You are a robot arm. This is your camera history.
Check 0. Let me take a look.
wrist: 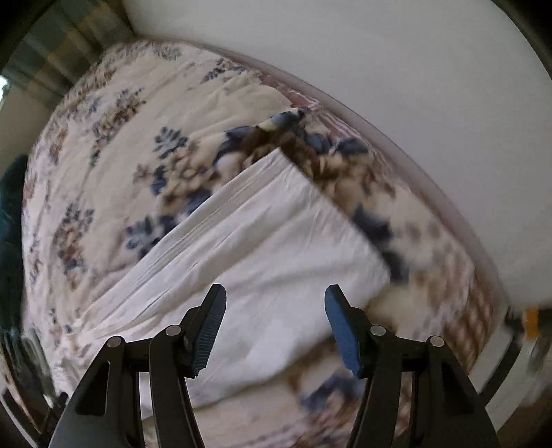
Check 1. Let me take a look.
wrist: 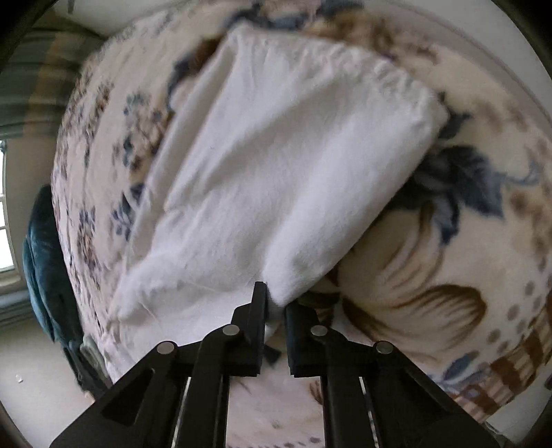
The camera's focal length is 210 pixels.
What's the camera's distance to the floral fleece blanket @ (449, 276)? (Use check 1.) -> 9.9 centimeters.
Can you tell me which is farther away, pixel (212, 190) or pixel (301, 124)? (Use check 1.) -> Pixel (212, 190).
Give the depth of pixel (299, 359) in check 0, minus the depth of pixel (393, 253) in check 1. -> 10.3 centimeters.
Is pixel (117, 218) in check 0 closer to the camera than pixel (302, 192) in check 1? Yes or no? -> No.
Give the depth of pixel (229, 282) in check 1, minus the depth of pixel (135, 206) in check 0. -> -14.3 centimeters.
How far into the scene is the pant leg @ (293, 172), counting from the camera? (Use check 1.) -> 13.2 centimeters.
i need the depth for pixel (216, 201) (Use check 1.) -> 16.2 centimeters.
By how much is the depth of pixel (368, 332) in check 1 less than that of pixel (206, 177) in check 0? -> 14.8 centimeters.
